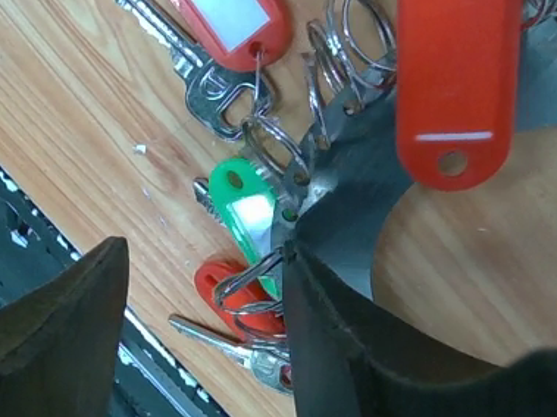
Operator: Give me the range from the camera to the red tag at (453, 65). Give it in meters. Roughly is fine. Return JSON.
Robot: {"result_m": 0.11}
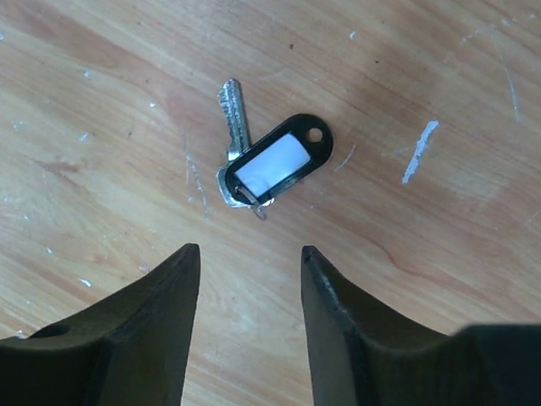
Operator: Give me the range from the camera to the black-framed white tag at (277, 162). Give it in meters. Roughly is fine. Return JSON.
Robot: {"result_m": 0.16}
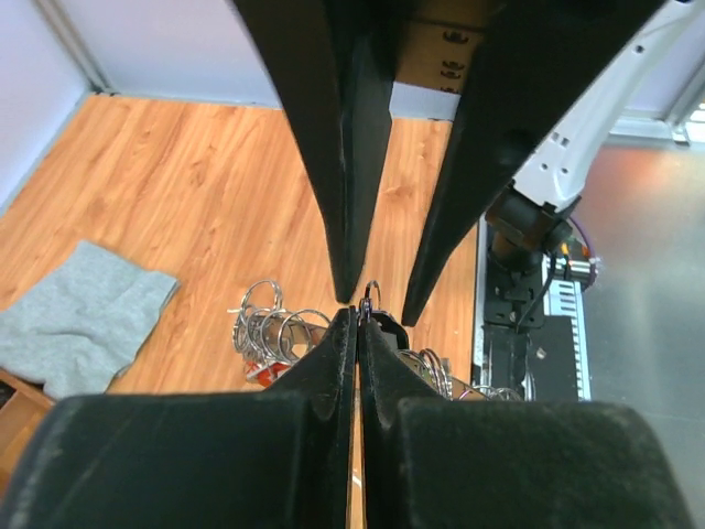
Operator: Give me the range from the camera to the spot at (180, 387). Give it in meters. Roughly is fine. Return JSON.
Robot: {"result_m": 0.50}
